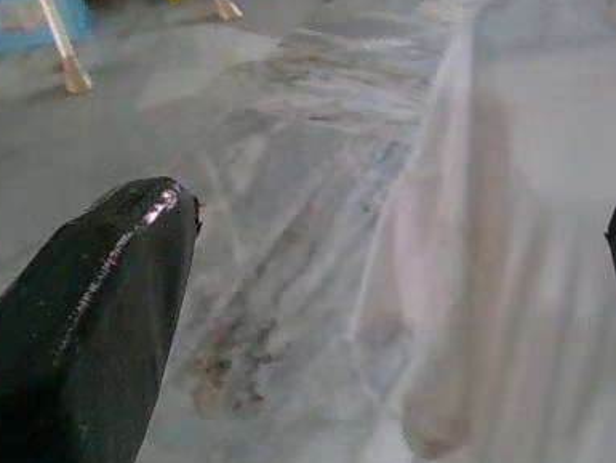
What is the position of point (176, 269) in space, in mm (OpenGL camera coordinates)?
(-19, -5, -95)

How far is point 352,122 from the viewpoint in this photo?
1391 millimetres

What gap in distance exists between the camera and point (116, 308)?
72mm

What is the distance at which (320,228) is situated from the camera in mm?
1173

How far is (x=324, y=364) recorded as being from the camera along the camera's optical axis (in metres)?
0.981

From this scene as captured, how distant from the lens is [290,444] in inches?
35.48

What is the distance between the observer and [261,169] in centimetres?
129.2

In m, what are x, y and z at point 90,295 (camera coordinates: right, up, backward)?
(-0.023, -0.007, -0.069)

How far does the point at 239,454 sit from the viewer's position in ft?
2.936

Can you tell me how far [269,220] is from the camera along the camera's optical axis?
46.83 inches

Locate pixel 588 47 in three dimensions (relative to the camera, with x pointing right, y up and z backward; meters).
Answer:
(0.145, 0.095, -0.321)

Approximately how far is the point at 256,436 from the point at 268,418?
0.093 feet

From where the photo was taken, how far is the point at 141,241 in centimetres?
8.0
